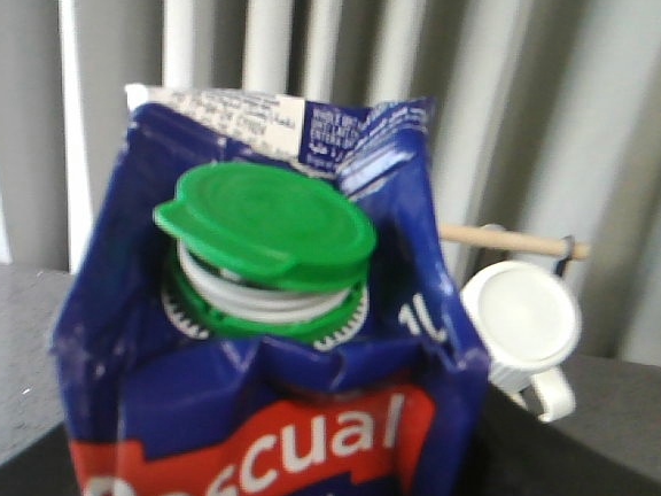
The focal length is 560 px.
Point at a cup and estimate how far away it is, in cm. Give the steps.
Position in the image: (522, 309)
Edge pixels: (506, 261), (559, 416)
Span in the image = sqrt((559 - 506)^2 + (416 - 261)^2) = 164 px
Real span: about 10.4 cm
Depth = focal length * real span / span in the image = 560 * 10.4 / 164 = 35.5 cm
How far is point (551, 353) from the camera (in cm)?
35.9
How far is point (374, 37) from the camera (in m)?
0.53
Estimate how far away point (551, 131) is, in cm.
55.3
